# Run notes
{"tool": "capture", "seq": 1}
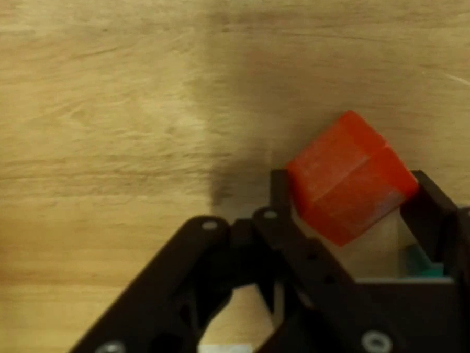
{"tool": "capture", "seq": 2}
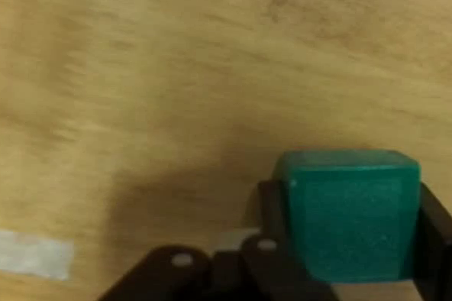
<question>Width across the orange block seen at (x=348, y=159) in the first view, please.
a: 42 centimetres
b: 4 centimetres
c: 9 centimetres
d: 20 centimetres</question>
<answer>b: 4 centimetres</answer>
